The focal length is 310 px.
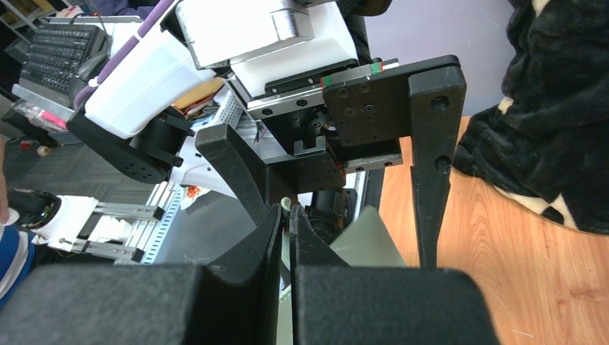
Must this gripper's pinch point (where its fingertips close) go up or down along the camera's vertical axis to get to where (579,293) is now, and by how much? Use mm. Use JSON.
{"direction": "down", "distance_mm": 142}

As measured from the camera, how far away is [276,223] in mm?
115

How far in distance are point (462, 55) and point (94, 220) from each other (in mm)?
988

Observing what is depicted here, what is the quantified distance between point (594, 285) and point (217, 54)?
538mm

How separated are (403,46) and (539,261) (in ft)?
1.327

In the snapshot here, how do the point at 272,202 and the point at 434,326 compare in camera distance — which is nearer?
the point at 434,326

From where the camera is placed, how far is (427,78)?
12.9 centimetres

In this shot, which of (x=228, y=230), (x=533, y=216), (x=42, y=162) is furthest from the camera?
(x=42, y=162)

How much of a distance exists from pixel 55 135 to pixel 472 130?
3.732 meters

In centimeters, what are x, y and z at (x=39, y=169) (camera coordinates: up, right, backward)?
(1.4, -265.4, -310.2)

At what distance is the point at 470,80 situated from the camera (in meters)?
0.573

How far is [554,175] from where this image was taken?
0.408 metres

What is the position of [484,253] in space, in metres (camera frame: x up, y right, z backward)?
(-0.126, 0.280, -0.469)

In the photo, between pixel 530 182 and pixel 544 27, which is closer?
pixel 544 27

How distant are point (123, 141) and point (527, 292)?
558 millimetres

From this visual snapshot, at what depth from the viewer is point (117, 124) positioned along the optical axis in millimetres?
322

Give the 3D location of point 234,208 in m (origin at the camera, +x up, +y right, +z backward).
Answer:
(-0.085, -0.153, -0.705)

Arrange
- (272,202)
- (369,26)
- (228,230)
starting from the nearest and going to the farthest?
(272,202), (369,26), (228,230)

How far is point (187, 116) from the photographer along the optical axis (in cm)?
89.5

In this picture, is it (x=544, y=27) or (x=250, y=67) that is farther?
(x=544, y=27)

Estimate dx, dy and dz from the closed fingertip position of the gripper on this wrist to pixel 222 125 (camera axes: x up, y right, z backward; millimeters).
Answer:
(43, -35, -12)

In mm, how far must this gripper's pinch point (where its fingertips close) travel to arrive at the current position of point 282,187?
59

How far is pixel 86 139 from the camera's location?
0.339m

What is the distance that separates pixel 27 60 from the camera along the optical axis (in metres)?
0.665

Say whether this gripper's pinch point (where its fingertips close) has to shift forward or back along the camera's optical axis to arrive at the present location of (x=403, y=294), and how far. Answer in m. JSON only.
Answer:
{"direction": "back", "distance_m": 0.117}

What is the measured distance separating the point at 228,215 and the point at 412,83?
0.621 meters

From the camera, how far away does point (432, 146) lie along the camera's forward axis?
14.5cm
